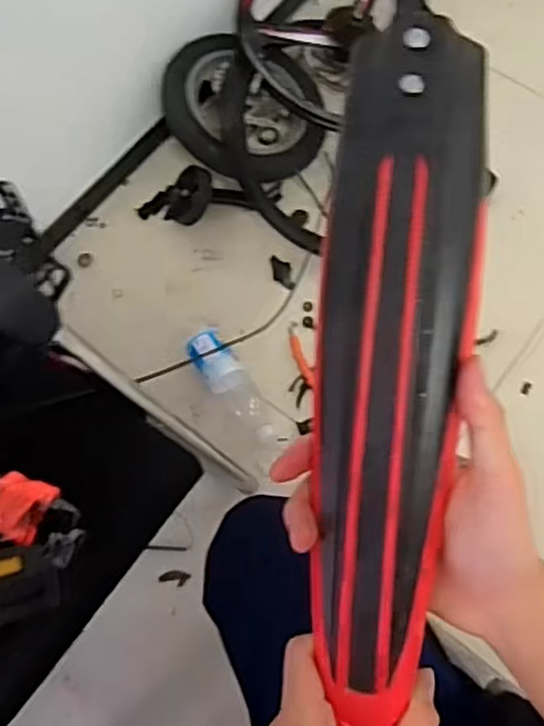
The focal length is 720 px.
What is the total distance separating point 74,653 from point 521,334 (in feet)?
2.80

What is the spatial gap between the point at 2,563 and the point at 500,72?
4.316ft

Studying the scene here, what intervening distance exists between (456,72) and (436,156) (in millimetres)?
44

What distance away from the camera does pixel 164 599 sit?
1138 millimetres

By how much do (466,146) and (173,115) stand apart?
3.382 ft

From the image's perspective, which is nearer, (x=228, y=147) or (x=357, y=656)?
(x=357, y=656)

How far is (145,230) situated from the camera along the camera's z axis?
133.1 cm

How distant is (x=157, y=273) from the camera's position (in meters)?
1.29

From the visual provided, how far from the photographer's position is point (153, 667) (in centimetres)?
111.4

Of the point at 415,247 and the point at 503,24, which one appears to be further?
the point at 503,24

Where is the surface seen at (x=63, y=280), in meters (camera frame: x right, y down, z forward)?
(-0.222, -0.092, 0.845)

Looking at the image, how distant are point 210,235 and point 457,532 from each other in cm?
102.7

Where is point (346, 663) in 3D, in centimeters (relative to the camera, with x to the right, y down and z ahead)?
(3.9, 14.9, 35.8)

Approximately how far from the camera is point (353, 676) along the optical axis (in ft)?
1.18

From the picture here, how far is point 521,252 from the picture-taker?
122.1 centimetres

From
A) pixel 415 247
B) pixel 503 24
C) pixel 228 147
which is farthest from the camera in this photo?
pixel 503 24

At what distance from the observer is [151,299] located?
1.27 m

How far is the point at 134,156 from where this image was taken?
137.0cm

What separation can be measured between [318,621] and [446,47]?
288 mm

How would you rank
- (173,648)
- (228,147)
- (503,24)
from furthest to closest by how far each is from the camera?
1. (503,24)
2. (228,147)
3. (173,648)

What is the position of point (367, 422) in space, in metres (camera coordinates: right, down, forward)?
(0.046, 0.027, 0.330)

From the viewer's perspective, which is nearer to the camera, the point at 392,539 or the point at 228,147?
the point at 392,539

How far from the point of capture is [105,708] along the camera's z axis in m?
1.11
